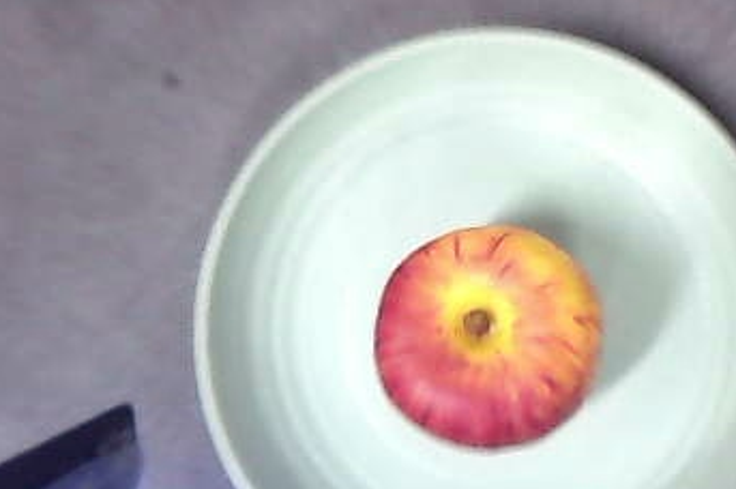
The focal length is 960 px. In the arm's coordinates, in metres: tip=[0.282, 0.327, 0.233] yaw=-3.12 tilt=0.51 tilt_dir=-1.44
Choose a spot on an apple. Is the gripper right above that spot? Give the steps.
Apple: pixel (486, 327)
Spot straight below the gripper: (511, 407)
Gap right in the picture ~ -0.008 m
Gap up in the picture ~ 0.022 m
Picture right, in the arm's axes = (cos(yaw), sin(yaw)) = (cos(-3.12), sin(-3.12)) = (-1.000, -0.022)
Picture up, in the arm's axes = (-sin(yaw), cos(yaw)) = (0.022, -1.000)
Move = gap right * picture right + gap up * picture up = -0.008 * (-1.000, -0.022) + 0.022 * (0.022, -1.000) = (0.008, -0.022) m
Target = tip + move = (0.282, 0.327) + (0.008, -0.022) = (0.290, 0.305) m
Length of the move = sqrt(0.008**2 + (-0.022)**2) = 0.023 m
Lined up (within 0.02 m)? 0.023 >= 0.02, so no
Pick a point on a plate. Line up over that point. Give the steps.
Plate: pixel (552, 134)
Spot straight below the gripper: (511, 407)
Gap right in the picture ~ 0.012 m
Gap up in the picture ~ 0.093 m
Picture right, in the arm's axes = (cos(yaw), sin(yaw)) = (cos(-3.12), sin(-3.12)) = (-1.000, -0.022)
Picture up, in the arm's axes = (-sin(yaw), cos(yaw)) = (0.022, -1.000)
Move = gap right * picture right + gap up * picture up = 0.012 * (-1.000, -0.022) + 0.093 * (0.022, -1.000) = (-0.010, -0.093) m
Target = tip + move = (0.282, 0.327) + (-0.010, -0.093) = (0.272, 0.234) m
Length of the move = sqrt((-0.010)**2 + (-0.093)**2) = 0.094 m
Already lined up (within 0.02 m)? 0.094 >= 0.02, so no
